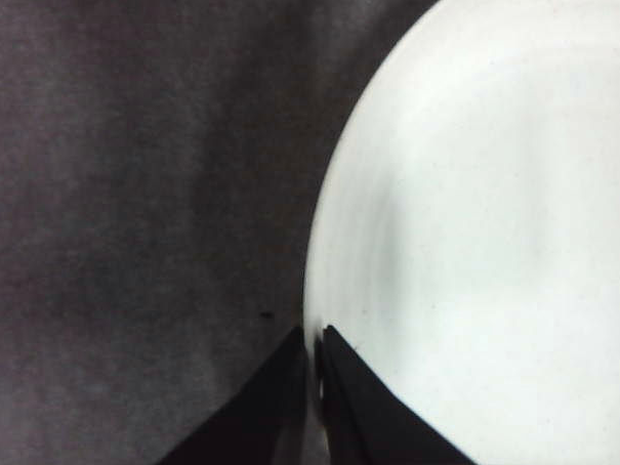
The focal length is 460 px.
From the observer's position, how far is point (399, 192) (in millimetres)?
139

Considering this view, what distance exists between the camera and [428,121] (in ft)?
0.45

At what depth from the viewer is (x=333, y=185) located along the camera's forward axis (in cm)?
13.1

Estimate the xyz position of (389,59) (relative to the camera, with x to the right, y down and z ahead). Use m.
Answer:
(0.022, -0.048, 0.128)

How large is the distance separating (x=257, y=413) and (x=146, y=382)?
0.221 ft

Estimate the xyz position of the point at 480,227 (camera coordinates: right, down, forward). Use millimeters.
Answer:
(53, -1, 146)

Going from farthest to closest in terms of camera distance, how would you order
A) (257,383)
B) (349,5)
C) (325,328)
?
1. (349,5)
2. (325,328)
3. (257,383)

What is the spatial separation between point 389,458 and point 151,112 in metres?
0.11

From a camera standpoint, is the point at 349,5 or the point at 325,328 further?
the point at 349,5

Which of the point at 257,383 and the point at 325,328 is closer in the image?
the point at 257,383

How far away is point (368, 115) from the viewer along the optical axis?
131mm

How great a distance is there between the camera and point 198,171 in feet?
0.45

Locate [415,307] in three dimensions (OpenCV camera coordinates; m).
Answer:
(0.032, 0.023, 0.142)

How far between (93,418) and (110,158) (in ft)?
0.24

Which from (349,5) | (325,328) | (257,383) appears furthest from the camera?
(349,5)

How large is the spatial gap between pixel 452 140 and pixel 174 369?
10.7 cm

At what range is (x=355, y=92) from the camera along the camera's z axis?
0.14 m

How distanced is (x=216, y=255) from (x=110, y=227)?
0.100 feet

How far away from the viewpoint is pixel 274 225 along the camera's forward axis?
139 millimetres

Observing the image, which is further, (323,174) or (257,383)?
(323,174)

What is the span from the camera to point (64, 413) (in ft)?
0.43

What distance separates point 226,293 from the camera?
0.452 ft

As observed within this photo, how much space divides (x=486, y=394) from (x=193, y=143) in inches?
4.65
